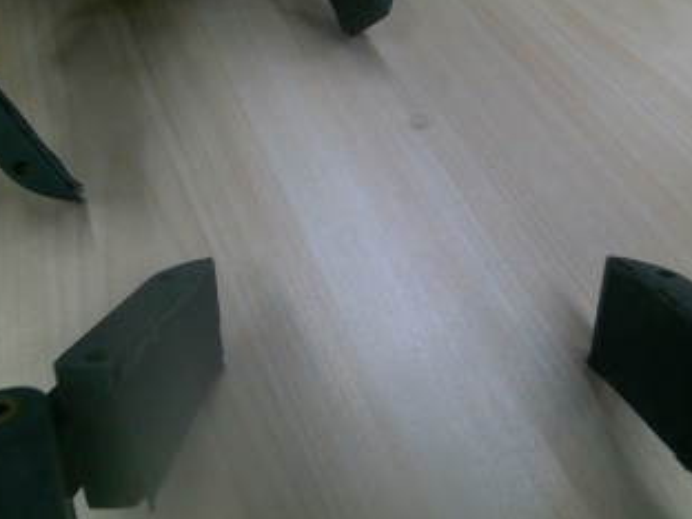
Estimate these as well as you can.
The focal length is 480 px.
A string stretched from pixel (313,167) to pixel (624,107) would measure 9.0 centimeters.
Pixel (571,433) sits 9.3 centimeters from the camera.
The difference in camera distance, pixel (174,151) minus pixel (229,400), is 3.3 centimeters.
Pixel (313,167) has a depth from the camera of 12.8 centimeters.
Given pixel (27,114) and pixel (49,449), the farther one from the lens is pixel (27,114).
Along the camera's viewing axis, pixel (624,107) is 13.3 centimeters out.
The direct distance between pixel (49,449) and pixel (571,433) works out to 8.7 centimeters.
